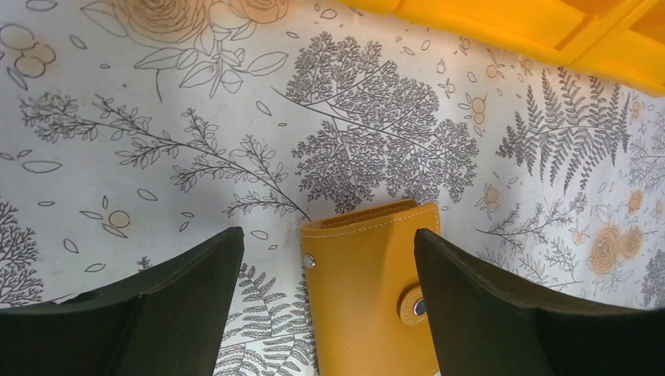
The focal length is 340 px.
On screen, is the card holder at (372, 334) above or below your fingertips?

Below

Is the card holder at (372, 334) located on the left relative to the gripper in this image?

No

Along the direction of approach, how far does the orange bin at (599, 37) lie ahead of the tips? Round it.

10 centimeters

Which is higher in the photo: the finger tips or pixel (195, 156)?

Pixel (195, 156)

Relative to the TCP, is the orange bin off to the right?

Yes

